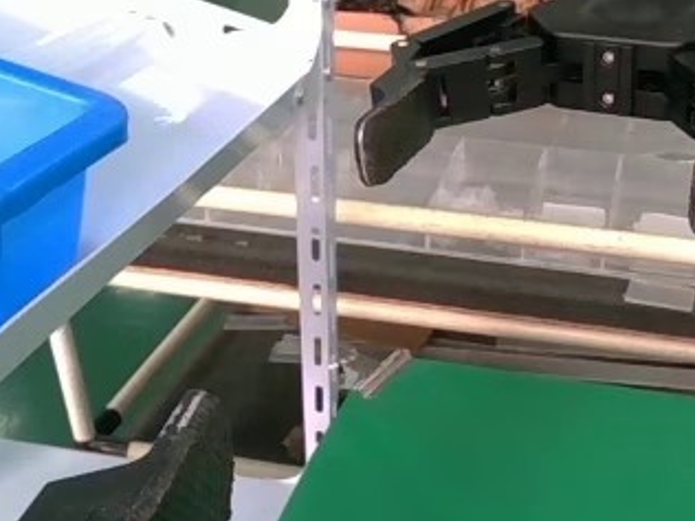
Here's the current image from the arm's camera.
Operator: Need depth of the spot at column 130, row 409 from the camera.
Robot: 133.8 centimeters.
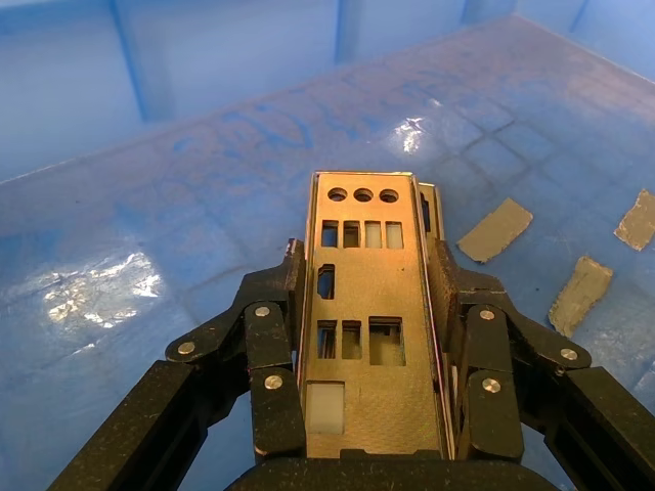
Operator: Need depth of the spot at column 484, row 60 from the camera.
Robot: 31.2 centimeters.
